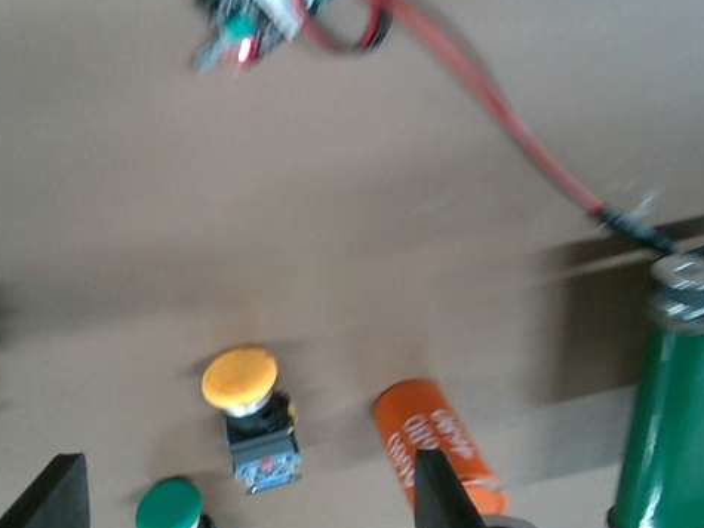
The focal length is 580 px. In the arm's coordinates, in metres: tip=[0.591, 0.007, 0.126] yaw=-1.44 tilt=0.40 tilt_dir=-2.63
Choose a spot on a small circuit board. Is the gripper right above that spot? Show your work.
Small circuit board: pixel (258, 3)
Spot straight below the gripper: (225, 256)
Gap right in the image ≈ 0.020 m
Gap up in the image ≈ 0.115 m
Image right, in the arm's axes = (cos(yaw), sin(yaw)) = (cos(-1.44), sin(-1.44)) = (0.130, -0.991)
Image up, in the arm's axes = (-sin(yaw), cos(yaw)) = (0.991, 0.130)
Move = gap right × image right + gap up × image up = 0.020 × (0.130, -0.991) + 0.115 × (0.991, 0.130) = (0.117, -0.005) m
Goal = tip + move = (0.591, 0.007) + (0.117, -0.005) = (0.708, 0.002) m
Length of the move = √(0.117² + (-0.005)²) = 0.117 m
Lined up (within 0.02 m)? 0.117 ≥ 0.02, so no
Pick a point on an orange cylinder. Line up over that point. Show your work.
Orange cylinder: pixel (415, 418)
Spot straight below the gripper: (225, 256)
Gap right in the image ≈ 0.095 m
Gap up in the image ≈ -0.094 m
Image right, in the arm's axes = (cos(yaw), sin(yaw)) = (cos(-1.44), sin(-1.44)) = (0.130, -0.991)
Image up, in the arm's axes = (-sin(yaw), cos(yaw)) = (0.991, 0.130)
Move = gap right × image right + gap up × image up = 0.095 × (0.130, -0.991) + (-0.094) × (0.991, 0.130) = (-0.081, -0.106) m
Goal = tip + move = (0.591, 0.007) + (-0.081, -0.106) = (0.510, -0.099) m
Length of the move = √((-0.081)² + (-0.106)²) = 0.133 m
Lined up before moving (within 0.02 m)? 0.133 ≥ 0.02, so no
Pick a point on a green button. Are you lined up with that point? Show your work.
Green button: pixel (169, 509)
Spot straight below the gripper: (225, 256)
Gap right in the image ≈ -0.043 m
Gap up in the image ≈ -0.145 m
Image right, in the arm's axes = (cos(yaw), sin(yaw)) = (cos(-1.44), sin(-1.44)) = (0.130, -0.991)
Image up, in the arm's axes = (-sin(yaw), cos(yaw)) = (0.991, 0.130)
Move = gap right × image right + gap up × image up = -0.043 × (0.130, -0.991) + (-0.145) × (0.991, 0.130) = (-0.149, 0.024) m
Goal = tip + move = (0.591, 0.007) + (-0.149, 0.024) = (0.442, 0.031) m
Length of the move = √((-0.149)² + 0.024²) = 0.151 m
Lined up (within 0.02 m)? 0.151 ≥ 0.02, so no
